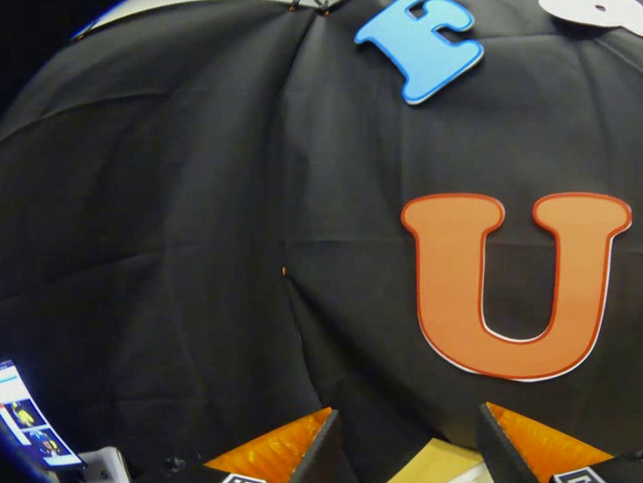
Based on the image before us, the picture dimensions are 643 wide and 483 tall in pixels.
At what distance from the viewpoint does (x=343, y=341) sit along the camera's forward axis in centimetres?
51.1

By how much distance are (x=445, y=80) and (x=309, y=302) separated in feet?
1.566

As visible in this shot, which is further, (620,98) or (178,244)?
(178,244)

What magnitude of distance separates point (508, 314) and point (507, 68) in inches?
14.46

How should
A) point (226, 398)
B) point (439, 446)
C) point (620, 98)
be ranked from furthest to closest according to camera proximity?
1. point (226, 398)
2. point (439, 446)
3. point (620, 98)

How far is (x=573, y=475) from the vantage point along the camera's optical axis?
0.035 metres

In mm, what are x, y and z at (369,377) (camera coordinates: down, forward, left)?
(280, 490, -77)

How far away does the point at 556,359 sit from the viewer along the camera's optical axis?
0.818ft

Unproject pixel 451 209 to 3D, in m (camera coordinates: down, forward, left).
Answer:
(-0.050, 0.350, -0.160)

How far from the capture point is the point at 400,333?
423 millimetres

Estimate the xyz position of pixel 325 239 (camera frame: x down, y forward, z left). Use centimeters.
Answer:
(-0.5, 50.2, -0.7)

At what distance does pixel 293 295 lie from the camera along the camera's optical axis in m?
0.579

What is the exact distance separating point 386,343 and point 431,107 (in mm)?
415

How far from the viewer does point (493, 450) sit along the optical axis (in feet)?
0.259

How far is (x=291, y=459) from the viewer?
3.35 inches

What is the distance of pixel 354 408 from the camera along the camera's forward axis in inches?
20.83

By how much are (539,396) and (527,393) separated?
0.019m

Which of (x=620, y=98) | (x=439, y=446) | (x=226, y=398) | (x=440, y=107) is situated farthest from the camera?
(x=226, y=398)

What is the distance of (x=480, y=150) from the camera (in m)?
0.317

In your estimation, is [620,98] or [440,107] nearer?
[620,98]

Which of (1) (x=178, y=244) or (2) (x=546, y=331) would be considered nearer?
(2) (x=546, y=331)

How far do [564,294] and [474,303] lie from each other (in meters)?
0.118

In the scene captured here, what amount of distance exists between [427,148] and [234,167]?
0.355m
